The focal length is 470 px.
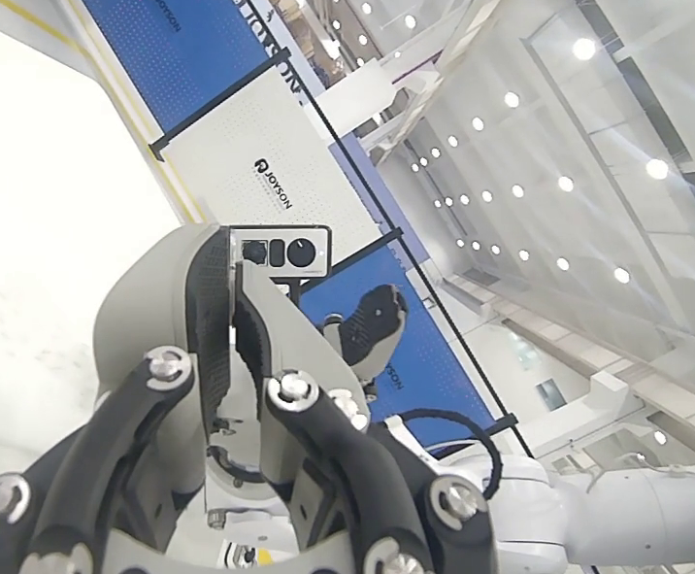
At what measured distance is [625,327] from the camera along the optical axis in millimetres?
7004

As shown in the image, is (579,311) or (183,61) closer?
(183,61)

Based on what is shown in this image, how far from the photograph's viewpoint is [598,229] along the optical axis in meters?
6.61

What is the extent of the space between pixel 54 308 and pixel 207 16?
3245mm

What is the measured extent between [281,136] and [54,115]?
8.996ft

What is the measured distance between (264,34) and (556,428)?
5.22 meters

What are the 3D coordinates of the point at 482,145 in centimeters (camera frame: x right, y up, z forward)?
(200.3, 213.5, 750.1)

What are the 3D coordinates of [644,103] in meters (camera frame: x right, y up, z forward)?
(2.974, 1.859, 5.240)

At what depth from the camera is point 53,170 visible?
42.6cm

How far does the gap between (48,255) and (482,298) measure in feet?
24.83

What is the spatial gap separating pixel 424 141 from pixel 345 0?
243.4 cm

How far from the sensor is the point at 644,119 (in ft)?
17.45

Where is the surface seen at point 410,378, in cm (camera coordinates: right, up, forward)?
(41.9, -62.8, 339.8)

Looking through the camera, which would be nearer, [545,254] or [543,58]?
[543,58]

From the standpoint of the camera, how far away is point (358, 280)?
3325 millimetres

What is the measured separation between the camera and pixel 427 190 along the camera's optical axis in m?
7.76

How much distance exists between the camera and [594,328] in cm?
727.5

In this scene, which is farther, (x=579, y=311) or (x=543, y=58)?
(x=579, y=311)

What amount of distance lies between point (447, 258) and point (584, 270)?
185.1 centimetres

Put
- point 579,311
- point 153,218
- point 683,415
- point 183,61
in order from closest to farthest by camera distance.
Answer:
point 153,218 < point 183,61 < point 683,415 < point 579,311

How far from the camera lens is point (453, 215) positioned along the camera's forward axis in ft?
25.72

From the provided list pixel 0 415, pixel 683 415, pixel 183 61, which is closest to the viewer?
pixel 0 415

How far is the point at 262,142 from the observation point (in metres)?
3.10
